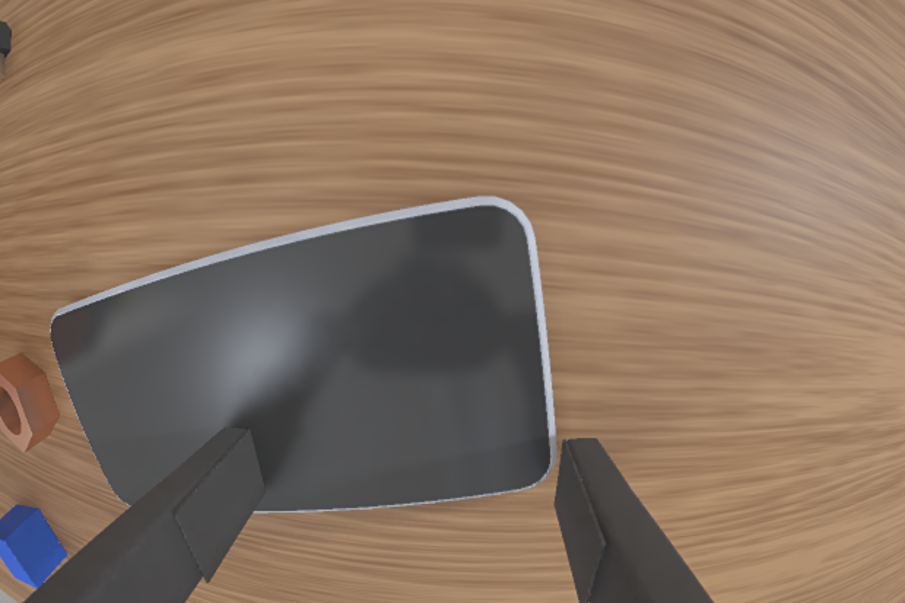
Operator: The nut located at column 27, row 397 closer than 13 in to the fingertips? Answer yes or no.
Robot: yes
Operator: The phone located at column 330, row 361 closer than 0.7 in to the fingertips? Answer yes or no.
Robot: no
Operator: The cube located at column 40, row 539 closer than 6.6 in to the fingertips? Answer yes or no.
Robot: no
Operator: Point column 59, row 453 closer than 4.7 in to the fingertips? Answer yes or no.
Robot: no
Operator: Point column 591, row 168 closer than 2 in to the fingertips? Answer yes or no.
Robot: no
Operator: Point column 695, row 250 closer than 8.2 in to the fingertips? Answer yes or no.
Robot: yes
